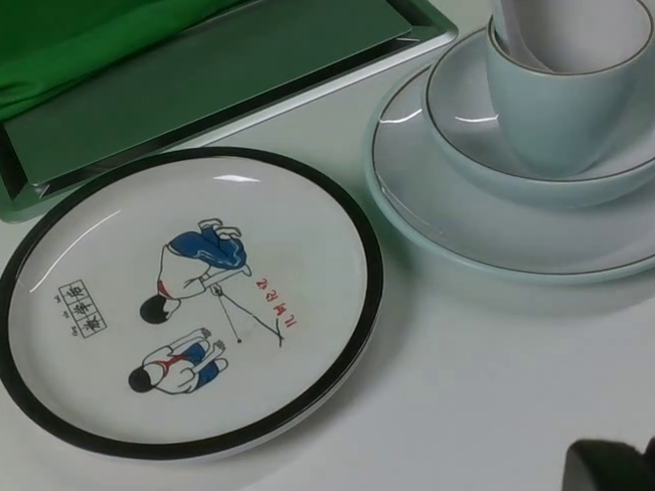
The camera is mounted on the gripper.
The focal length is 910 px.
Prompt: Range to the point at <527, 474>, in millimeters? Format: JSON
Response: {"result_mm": 376}

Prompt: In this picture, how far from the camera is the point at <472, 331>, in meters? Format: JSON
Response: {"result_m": 0.427}

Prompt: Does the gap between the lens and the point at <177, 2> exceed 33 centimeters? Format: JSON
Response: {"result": true}

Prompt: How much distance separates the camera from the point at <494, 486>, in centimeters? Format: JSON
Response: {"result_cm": 37.5}

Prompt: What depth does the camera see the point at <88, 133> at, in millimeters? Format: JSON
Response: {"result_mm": 544}

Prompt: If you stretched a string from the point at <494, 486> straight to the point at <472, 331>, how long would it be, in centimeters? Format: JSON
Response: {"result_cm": 7.9}

